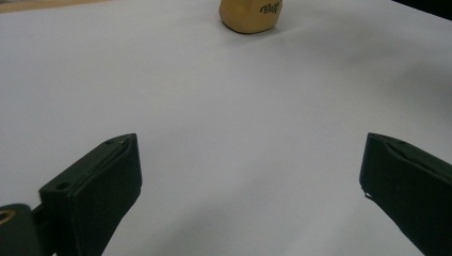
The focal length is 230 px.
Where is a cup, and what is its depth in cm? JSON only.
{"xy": [251, 15], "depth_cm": 28.9}
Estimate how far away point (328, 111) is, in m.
0.217
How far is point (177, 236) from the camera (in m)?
0.128
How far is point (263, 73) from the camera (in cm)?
25.0
